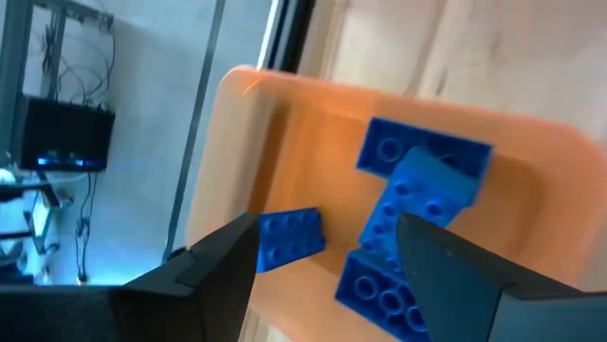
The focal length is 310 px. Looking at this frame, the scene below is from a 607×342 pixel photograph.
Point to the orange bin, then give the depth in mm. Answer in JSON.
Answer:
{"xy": [275, 142], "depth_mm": 239}

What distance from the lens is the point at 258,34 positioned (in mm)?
1467

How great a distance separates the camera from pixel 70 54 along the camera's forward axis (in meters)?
2.402

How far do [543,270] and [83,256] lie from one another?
333.0 cm

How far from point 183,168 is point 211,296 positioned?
1895 millimetres

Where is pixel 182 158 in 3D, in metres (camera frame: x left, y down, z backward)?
(0.730, -0.092, -1.818)

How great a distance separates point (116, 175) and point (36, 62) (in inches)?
41.31

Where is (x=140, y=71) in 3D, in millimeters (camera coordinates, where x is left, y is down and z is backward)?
(1149, -709, -2124)

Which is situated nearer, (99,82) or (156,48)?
(156,48)

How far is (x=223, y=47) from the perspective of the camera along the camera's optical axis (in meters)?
1.618

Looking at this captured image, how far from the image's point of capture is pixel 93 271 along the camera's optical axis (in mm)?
2557

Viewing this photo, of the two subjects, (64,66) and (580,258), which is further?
(64,66)

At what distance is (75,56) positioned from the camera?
240.7 centimetres

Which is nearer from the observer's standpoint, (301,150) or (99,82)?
(301,150)

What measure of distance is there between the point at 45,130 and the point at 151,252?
115.4cm

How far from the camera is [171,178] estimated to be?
1.893m

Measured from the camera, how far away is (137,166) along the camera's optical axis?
2.142 meters

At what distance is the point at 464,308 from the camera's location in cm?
7.0
